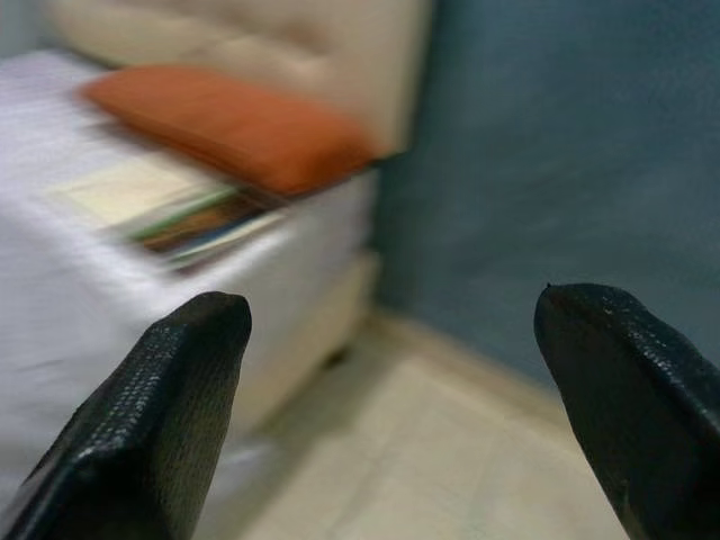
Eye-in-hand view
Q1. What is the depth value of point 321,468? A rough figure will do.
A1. 86 cm

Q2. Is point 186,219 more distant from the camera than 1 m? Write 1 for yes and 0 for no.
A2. 0

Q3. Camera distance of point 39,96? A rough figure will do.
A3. 88 cm

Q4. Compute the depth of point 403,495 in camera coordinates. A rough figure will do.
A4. 84 cm

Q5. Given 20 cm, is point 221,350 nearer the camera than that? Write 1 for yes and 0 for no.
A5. 1

